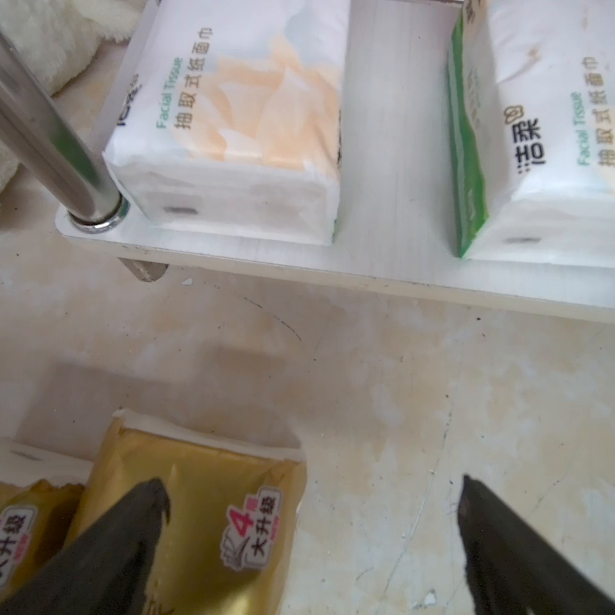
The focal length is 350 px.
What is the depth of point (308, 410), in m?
0.211
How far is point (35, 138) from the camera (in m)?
0.129
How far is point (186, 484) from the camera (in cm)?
12.7
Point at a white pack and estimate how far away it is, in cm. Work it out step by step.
Pixel: (221, 155)
Edges: (121, 110), (339, 122)
Size in pixels = sqrt((339 - 121)^2 + (122 - 110)^2) = 218 px
Physical size: about 8.1 cm
Distance from the camera = focal length * physical size / size in pixels = 350 * 8.1 / 218 = 13.0 cm
